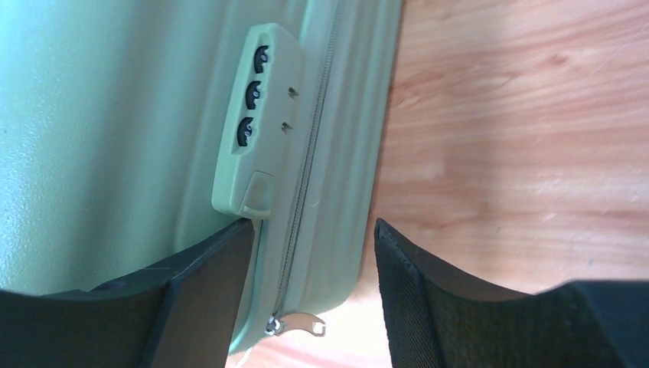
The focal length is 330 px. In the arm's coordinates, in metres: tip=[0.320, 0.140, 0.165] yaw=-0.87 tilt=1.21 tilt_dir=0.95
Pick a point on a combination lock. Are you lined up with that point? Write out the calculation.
Combination lock: at (248, 130)
Going straight down, the gripper lands at: (414, 246)
Error right in the picture ~ -0.011 m
Error up in the picture ~ 0.038 m
Picture right, in the arm's axes = (cos(yaw), sin(yaw)) = (cos(-0.87), sin(-0.87)) = (0.645, -0.764)
Picture up, in the arm's axes = (-sin(yaw), cos(yaw)) = (0.764, 0.645)
Move = error right * picture right + error up * picture up = -0.011 * (0.645, -0.764) + 0.038 * (0.764, 0.645) = (0.022, 0.033) m
Target = tip + move = (0.320, 0.140) + (0.022, 0.033) = (0.342, 0.173) m
Length of the move = sqrt(0.022**2 + 0.033**2) = 0.040 m
Lined up (within 0.02 m)? 0.040 >= 0.02, so no
